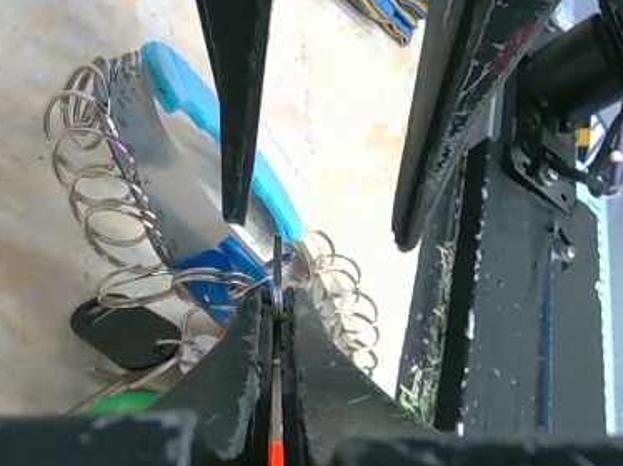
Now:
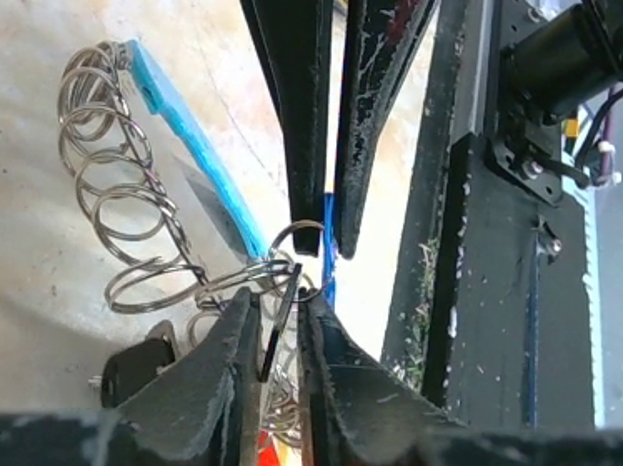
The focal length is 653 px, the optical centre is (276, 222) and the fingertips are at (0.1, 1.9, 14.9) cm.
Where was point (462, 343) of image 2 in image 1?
[479, 345]
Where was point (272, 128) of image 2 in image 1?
[297, 126]
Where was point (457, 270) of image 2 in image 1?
[474, 273]
